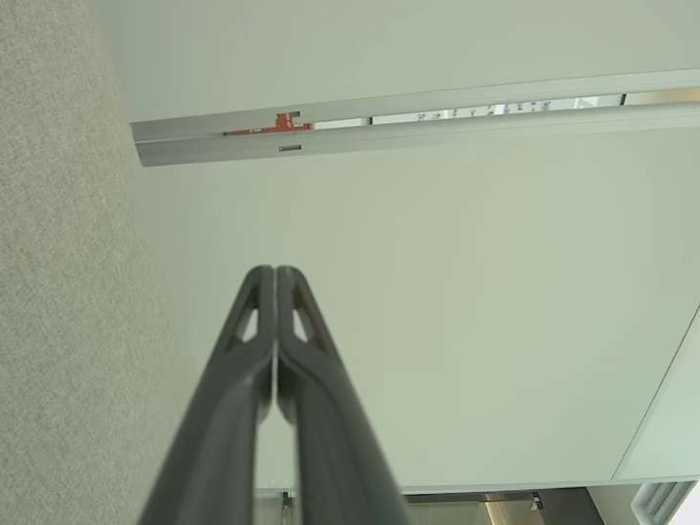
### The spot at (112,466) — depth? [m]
0.292 m

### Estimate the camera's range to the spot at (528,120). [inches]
29.7 in

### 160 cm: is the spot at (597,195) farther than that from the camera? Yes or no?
no

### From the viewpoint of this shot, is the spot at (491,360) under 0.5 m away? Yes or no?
no

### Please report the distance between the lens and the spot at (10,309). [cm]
19.9 cm

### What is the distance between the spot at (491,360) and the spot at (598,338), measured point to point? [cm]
19.8 cm

